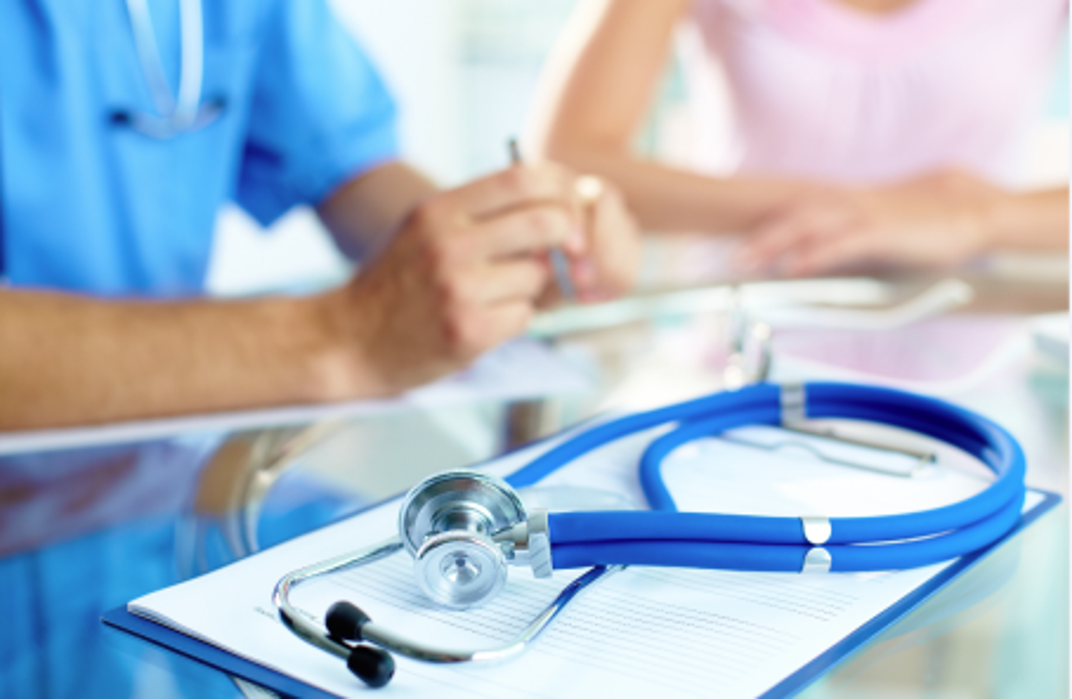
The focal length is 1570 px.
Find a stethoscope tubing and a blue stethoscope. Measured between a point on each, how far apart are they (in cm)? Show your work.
Stethoscope tubing: at (789, 530), depth ≈ 56.5 cm
Blue stethoscope: at (615, 539), depth ≈ 56.1 cm
Gap across the image ≈ 6.3 cm
Depth gap = 56.5 - 56.1 = 0.4 cm
Distance = √(gap across the image² + depth gap²) = √(6.3² + 0.4²) = 6.3 cm
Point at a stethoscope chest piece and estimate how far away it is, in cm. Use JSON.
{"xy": [459, 534], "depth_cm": 54.5}
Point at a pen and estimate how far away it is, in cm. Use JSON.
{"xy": [553, 251], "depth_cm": 90.5}
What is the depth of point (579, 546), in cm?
56.1
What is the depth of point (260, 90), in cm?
112.6
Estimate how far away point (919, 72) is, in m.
1.355
